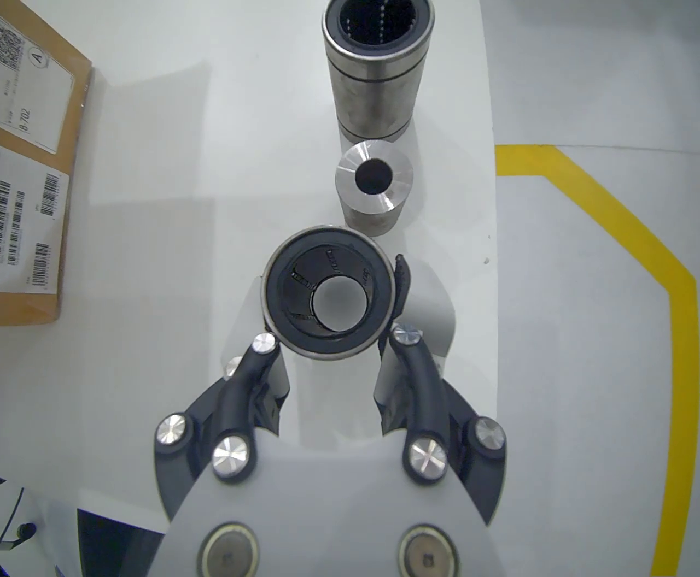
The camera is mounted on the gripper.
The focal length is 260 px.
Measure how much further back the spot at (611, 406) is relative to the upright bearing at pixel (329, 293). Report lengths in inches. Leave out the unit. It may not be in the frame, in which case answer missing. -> 18.9
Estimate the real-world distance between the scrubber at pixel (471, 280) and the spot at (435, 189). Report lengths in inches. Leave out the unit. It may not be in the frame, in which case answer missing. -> missing
